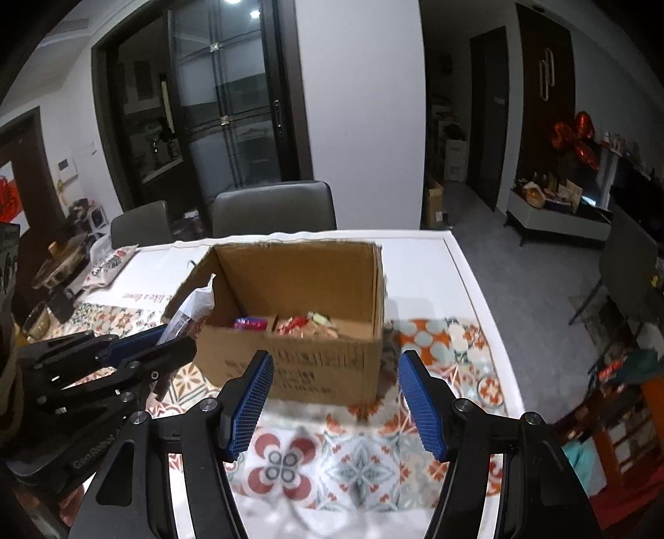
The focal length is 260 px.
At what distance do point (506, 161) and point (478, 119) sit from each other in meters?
0.87

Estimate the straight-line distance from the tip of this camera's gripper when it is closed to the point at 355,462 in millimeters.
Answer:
204

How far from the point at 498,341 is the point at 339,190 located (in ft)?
3.90

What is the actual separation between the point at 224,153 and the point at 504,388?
5.504 feet

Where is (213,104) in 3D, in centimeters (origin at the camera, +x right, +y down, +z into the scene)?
(-71.3, -105.8, 109.0)

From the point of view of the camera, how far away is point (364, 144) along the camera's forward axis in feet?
3.78

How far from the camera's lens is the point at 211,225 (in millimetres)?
1631

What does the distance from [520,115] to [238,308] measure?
2.54m

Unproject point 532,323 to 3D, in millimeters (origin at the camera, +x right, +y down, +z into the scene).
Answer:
(1176, 228, 1193)

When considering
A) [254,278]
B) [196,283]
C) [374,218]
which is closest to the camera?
[196,283]

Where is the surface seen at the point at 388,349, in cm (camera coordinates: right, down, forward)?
(7.7, 9.4, 36.4)

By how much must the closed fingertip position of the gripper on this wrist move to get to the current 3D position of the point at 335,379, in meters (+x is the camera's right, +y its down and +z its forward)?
(-0.002, 0.058, 0.115)

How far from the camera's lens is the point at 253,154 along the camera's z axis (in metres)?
1.32

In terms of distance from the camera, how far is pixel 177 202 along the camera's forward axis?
2.09 m

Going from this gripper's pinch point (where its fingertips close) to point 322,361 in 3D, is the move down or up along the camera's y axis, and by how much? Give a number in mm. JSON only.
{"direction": "down", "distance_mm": 31}

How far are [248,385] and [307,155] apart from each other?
1.34m

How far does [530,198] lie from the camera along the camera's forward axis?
1.55 m

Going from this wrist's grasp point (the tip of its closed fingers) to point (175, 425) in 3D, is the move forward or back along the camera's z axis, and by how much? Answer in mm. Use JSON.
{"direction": "back", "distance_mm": 64}

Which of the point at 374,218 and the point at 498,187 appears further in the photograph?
the point at 498,187

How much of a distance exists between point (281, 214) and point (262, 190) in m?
0.09

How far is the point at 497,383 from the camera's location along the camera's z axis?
0.29m

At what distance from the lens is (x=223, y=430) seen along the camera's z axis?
0.223ft

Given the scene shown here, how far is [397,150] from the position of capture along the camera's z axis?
1155 mm

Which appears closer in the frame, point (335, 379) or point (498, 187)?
point (335, 379)

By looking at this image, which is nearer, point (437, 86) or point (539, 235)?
point (539, 235)

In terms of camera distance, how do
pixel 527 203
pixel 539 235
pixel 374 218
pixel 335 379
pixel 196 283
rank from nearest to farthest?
pixel 335 379 → pixel 196 283 → pixel 374 218 → pixel 527 203 → pixel 539 235

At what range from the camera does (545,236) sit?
184.5cm
